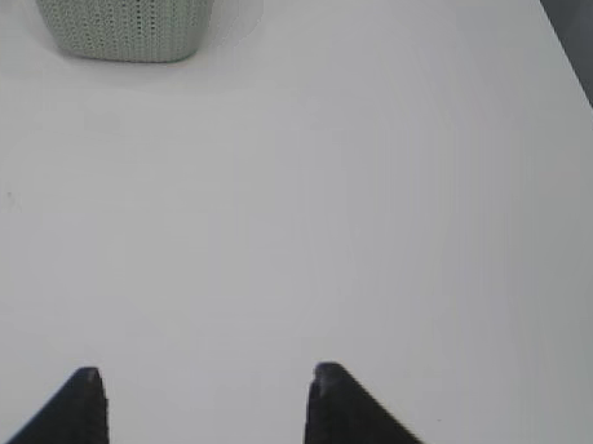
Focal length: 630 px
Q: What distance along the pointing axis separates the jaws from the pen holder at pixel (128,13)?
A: About 0.416 meters
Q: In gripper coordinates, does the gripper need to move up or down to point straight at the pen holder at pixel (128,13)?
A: Up
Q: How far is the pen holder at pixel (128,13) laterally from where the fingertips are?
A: Left 0.049 meters
